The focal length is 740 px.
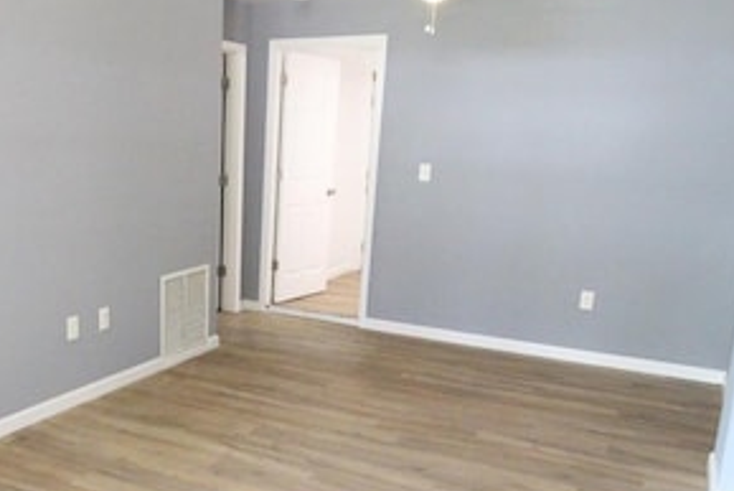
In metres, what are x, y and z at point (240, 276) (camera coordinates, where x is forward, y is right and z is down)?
(6.13, -1.09, 0.26)

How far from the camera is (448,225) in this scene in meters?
5.48

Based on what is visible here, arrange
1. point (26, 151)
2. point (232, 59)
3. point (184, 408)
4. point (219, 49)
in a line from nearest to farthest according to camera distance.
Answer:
point (26, 151) < point (184, 408) < point (219, 49) < point (232, 59)

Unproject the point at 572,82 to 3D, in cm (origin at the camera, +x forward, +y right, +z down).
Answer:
(513, 124, -101)

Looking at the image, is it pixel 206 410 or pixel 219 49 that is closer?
pixel 206 410

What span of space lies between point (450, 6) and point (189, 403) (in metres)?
3.19

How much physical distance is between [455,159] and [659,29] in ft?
4.51

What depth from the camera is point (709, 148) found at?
4941 millimetres

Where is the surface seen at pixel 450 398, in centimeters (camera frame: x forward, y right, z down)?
(432, 44, 88)

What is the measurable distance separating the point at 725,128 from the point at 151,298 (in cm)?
353

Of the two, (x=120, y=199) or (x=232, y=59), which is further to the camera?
(x=232, y=59)

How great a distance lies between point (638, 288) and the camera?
16.8ft

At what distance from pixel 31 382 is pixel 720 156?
4.16 m

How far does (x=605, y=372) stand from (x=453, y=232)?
4.41 feet

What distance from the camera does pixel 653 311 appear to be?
5.12 meters

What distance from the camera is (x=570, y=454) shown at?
3678mm

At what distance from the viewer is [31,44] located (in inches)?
124

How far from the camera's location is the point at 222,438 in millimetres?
3456

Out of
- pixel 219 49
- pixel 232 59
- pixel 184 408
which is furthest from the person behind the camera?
pixel 232 59

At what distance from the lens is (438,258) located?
217 inches

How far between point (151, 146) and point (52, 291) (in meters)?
1.07

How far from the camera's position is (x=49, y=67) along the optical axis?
328cm

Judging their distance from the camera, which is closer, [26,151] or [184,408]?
[26,151]
